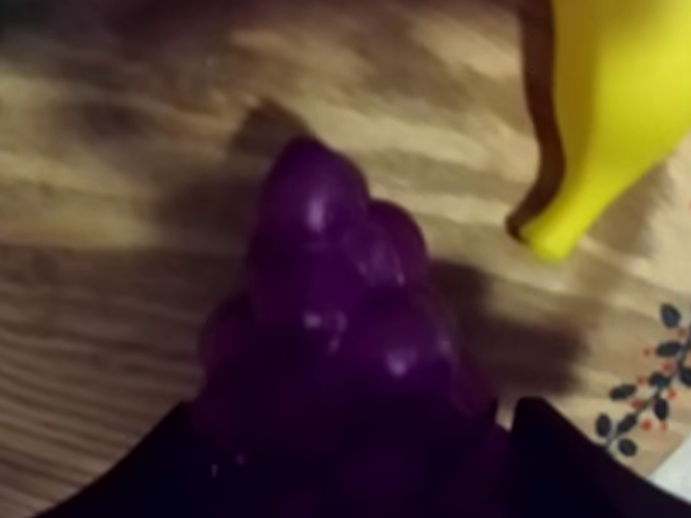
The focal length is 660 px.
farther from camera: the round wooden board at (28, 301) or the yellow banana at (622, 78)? The round wooden board
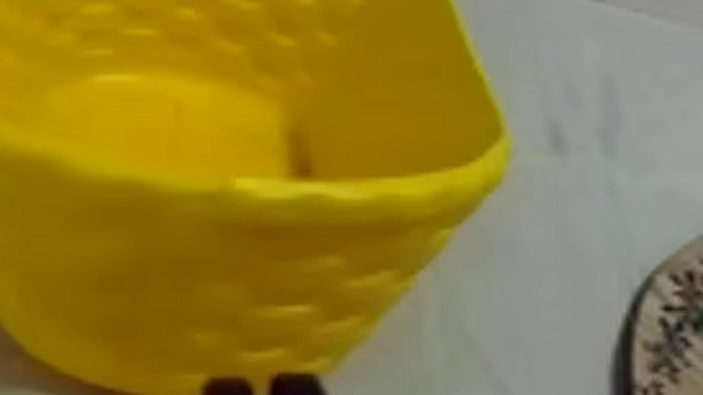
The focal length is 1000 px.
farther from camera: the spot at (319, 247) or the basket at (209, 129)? The basket at (209, 129)
